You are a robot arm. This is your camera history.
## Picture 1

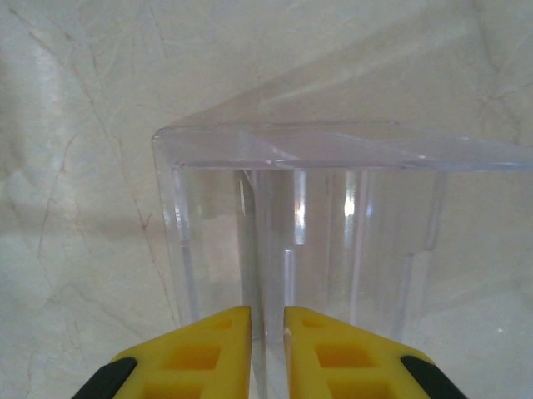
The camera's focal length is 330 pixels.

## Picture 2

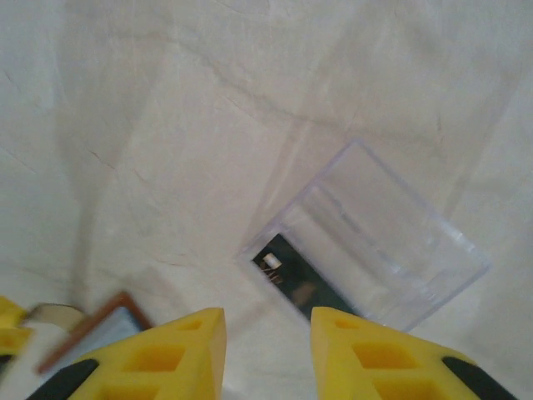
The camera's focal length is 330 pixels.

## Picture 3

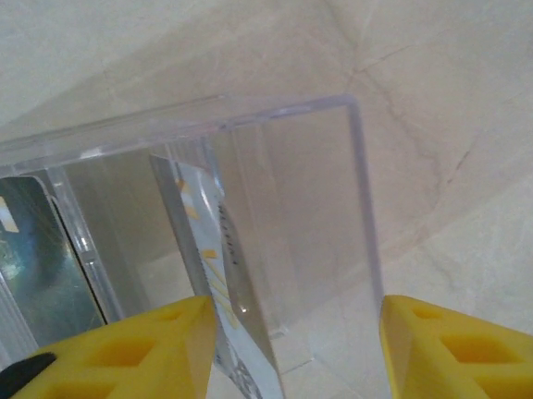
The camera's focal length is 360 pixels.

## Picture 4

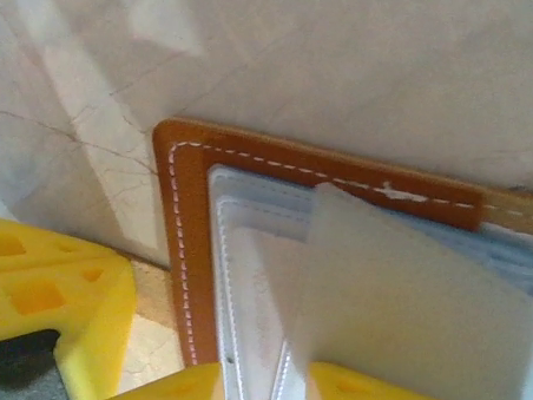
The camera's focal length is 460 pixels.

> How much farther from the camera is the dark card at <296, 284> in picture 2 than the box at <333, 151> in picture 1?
4.2 inches.
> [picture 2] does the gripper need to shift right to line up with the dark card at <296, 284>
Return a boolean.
True
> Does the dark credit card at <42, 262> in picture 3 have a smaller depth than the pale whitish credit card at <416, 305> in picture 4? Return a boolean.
False
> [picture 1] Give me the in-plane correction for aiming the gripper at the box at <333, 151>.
Right 1.0 inches and up 1.3 inches.
